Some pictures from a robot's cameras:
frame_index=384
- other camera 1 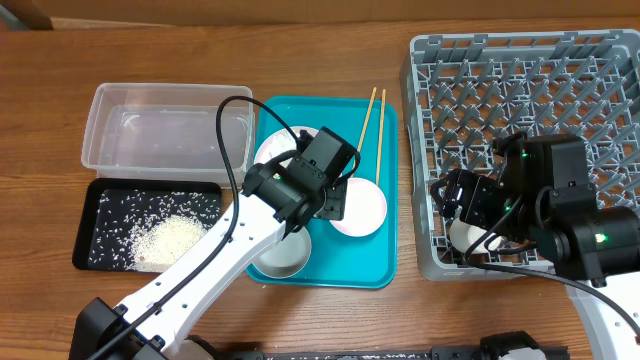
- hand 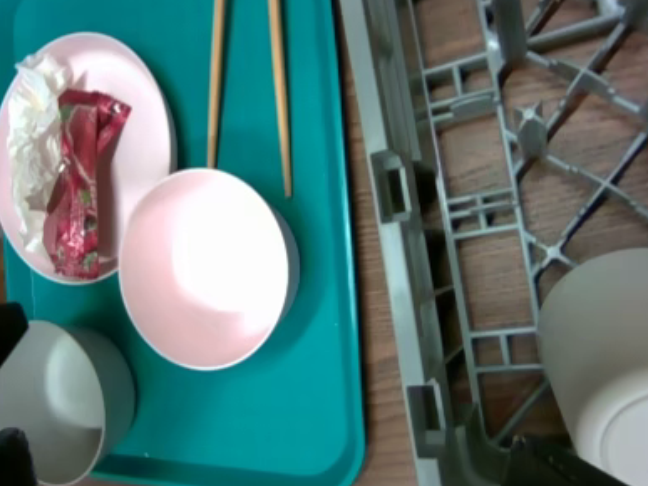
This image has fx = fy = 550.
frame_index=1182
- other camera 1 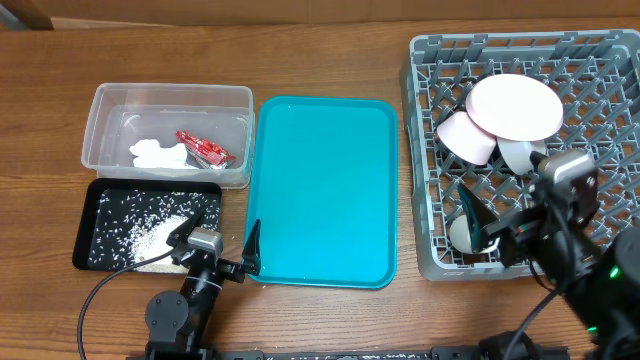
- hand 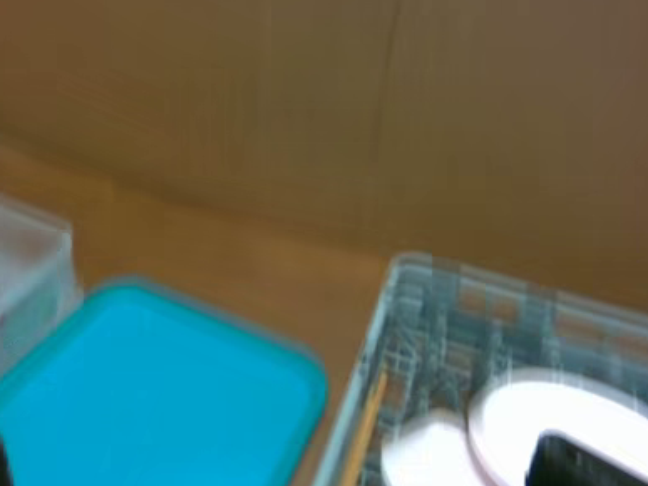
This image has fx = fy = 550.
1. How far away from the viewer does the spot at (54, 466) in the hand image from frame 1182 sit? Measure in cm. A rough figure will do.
47 centimetres
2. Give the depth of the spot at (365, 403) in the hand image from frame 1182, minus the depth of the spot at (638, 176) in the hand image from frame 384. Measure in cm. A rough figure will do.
25 centimetres
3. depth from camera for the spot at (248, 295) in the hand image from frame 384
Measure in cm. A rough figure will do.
35 centimetres
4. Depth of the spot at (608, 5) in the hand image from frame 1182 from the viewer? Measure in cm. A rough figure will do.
51 centimetres
